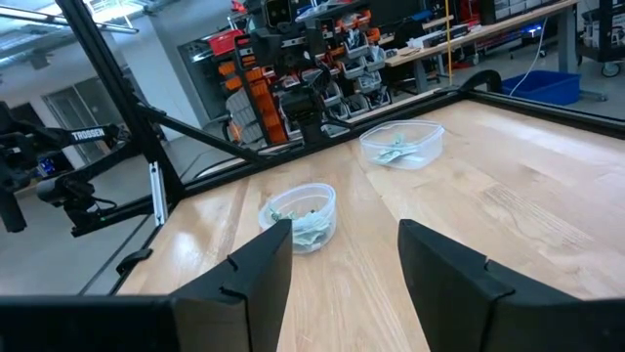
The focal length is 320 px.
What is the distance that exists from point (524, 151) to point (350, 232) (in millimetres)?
280

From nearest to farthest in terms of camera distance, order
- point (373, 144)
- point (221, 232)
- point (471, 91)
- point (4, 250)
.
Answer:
point (221, 232) → point (373, 144) → point (471, 91) → point (4, 250)

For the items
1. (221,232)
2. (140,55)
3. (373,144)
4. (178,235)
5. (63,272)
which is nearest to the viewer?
(221,232)

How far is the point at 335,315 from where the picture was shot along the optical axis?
30.0 centimetres

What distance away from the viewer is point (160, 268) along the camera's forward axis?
491mm

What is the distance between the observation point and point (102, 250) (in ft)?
9.097

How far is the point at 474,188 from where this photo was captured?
409 mm

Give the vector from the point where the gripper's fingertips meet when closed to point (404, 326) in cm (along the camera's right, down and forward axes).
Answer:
(6.5, 10.6, 15.6)

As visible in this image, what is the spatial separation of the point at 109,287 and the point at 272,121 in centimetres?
241.7

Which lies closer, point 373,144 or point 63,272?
point 373,144

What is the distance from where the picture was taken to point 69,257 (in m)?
2.858

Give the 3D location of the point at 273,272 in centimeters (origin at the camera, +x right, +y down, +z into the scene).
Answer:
(-1.0, 2.3, 7.7)

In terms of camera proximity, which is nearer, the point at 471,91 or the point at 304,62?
the point at 304,62

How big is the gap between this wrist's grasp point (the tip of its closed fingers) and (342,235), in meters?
0.312

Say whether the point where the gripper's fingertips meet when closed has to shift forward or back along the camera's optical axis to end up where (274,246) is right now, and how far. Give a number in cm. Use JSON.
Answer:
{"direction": "back", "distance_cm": 2.8}

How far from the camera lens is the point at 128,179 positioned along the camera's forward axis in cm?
427.8

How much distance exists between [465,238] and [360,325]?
14.7 cm

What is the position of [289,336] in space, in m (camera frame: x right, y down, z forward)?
(-0.024, 0.149, 0.295)

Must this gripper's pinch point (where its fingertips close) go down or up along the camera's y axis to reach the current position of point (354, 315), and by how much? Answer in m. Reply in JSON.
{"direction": "down", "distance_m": 0.109}

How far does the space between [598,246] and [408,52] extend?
238.1 cm

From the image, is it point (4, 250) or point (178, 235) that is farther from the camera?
point (4, 250)

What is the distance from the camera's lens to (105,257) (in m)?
2.627

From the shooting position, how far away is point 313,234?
15.41 inches

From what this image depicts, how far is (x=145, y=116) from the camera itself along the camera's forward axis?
0.687 meters

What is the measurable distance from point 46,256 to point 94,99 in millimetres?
3106

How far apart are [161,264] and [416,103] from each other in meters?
0.654

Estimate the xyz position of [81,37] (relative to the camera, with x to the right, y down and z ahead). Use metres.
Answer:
(-0.457, -0.275, 0.613)
